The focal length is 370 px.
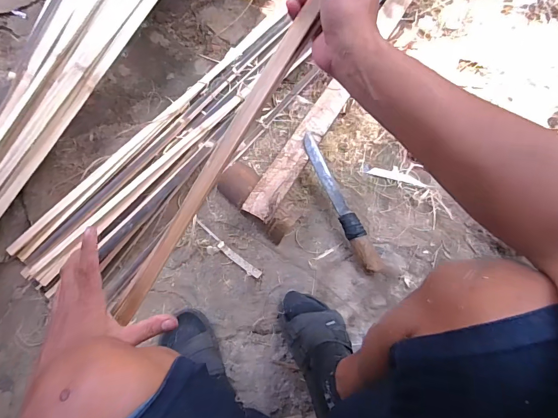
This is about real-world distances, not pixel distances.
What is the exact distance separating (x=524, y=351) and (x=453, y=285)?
0.197 feet

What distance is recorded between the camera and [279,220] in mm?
731

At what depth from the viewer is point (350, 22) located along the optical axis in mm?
331

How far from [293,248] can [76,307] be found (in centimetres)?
45.3

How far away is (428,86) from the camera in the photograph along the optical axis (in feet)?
1.01

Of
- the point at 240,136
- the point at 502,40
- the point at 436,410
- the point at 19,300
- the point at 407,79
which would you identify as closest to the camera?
the point at 436,410

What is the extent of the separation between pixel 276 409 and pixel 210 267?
0.30 meters

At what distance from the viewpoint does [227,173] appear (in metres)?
0.75

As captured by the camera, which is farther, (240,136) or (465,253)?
(465,253)

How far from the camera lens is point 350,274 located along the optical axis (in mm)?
761

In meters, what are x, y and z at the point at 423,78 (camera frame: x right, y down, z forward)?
(0.121, -0.110, 0.312)

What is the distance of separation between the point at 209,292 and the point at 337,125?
48.2cm

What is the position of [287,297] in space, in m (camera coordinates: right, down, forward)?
(0.016, 0.176, 0.729)

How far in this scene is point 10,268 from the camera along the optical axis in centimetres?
71.2

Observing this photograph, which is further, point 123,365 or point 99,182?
point 99,182

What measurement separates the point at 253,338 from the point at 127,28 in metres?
0.71

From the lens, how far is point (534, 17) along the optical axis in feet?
3.24

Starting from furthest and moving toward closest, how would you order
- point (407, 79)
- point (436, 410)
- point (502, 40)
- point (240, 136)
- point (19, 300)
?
1. point (502, 40)
2. point (19, 300)
3. point (240, 136)
4. point (407, 79)
5. point (436, 410)

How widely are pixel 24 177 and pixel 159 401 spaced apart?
0.64 metres

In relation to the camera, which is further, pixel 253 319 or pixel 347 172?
pixel 347 172

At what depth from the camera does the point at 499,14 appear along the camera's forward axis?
98.9 cm

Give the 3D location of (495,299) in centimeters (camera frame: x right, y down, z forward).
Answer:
(14.6, 6.1, 25.2)

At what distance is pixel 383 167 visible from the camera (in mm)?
845
